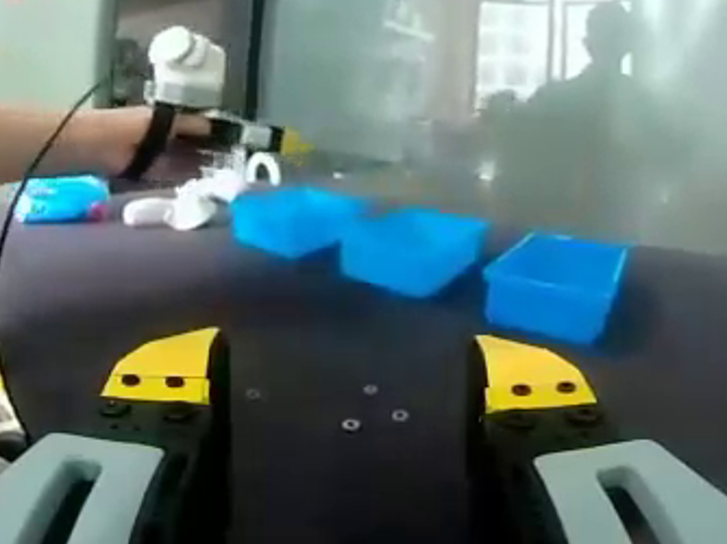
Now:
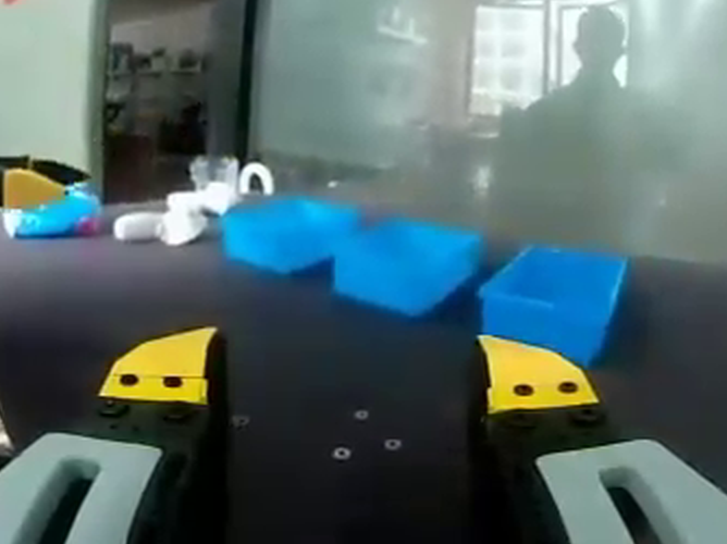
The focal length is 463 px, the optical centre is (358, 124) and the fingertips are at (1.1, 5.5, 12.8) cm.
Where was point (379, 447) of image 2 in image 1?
[387, 418]
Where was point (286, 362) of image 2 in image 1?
[294, 342]
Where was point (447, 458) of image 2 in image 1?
[449, 446]
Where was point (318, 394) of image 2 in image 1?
[323, 376]
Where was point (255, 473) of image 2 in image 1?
[265, 448]
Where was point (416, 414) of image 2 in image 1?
[422, 393]
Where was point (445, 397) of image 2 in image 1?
[450, 375]
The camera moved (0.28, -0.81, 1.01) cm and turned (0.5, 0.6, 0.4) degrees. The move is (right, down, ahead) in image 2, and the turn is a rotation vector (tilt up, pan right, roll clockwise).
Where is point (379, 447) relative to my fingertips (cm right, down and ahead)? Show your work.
In image 1: (387, 418)
Lens distortion: too large to triangulate
Depth by eye ≈ 23.4 cm
Right of the camera ≈ 1.3 cm
Down from the camera ≈ 19.9 cm
From the fingertips = (right, down, depth) − fingertips = (1.3, 19.9, 23.4) − (1.1, 5.5, 12.8) = (0.2, 14.4, 10.6) cm
Is that point where the fingertips would close? no
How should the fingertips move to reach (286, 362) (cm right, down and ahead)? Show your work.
In image 1: (294, 342)
Lens distortion: too large to triangulate
Depth by eye ≈ 33.2 cm
Right of the camera ≈ -5.7 cm
Down from the camera ≈ 19.0 cm
From the fingertips = (right, down, depth) − fingertips = (-5.7, 19.0, 33.2) − (1.1, 5.5, 12.8) = (-6.8, 13.5, 20.4) cm
Is that point where the fingertips would close? no
